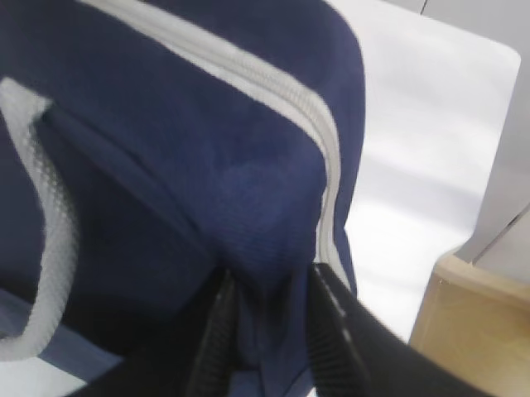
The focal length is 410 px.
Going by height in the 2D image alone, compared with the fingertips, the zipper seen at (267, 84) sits higher.
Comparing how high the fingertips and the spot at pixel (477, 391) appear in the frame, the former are higher.
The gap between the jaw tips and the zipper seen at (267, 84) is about 62 mm.
